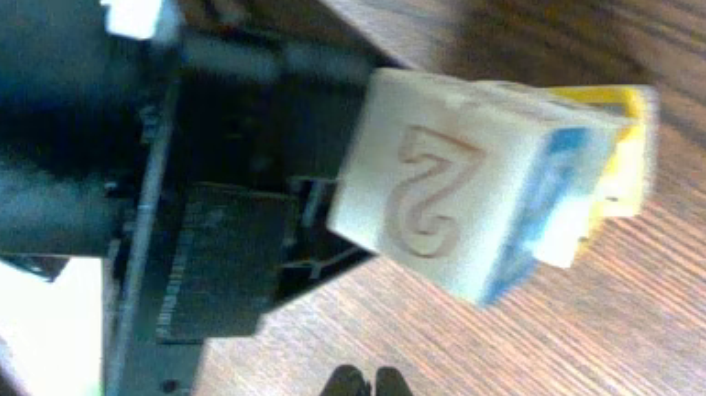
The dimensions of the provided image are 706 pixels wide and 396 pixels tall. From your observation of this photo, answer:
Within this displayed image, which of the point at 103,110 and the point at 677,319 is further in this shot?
the point at 677,319

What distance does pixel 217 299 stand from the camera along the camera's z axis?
9.0 cm

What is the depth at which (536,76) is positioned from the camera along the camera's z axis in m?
0.17

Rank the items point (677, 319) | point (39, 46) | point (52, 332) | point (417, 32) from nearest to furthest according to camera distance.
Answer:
point (39, 46), point (677, 319), point (417, 32), point (52, 332)

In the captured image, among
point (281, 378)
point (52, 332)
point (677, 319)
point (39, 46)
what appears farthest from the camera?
point (52, 332)

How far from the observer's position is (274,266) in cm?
9.1

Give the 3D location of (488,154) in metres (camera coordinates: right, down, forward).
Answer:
(0.021, -0.007, 0.090)

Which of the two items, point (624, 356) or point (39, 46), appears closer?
point (39, 46)

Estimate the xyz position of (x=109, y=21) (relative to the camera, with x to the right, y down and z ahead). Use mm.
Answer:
(-37, -27, 91)

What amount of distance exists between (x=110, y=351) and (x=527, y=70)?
0.13 meters

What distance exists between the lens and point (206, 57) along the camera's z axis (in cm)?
7.5

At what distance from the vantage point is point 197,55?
0.07 metres

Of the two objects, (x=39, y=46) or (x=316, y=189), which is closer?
(x=39, y=46)

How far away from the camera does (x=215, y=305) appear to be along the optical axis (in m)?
0.09

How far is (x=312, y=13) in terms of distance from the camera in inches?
3.97

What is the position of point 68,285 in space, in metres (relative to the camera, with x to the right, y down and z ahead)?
(-0.149, 0.045, 0.315)

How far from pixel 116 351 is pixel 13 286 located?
30.5 centimetres

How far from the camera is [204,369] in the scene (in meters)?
0.27

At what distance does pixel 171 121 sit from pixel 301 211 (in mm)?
50

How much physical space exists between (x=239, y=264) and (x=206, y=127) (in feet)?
0.07

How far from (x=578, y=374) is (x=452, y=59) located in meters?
0.10

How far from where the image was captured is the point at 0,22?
86 millimetres

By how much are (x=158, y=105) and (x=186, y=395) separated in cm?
4.7
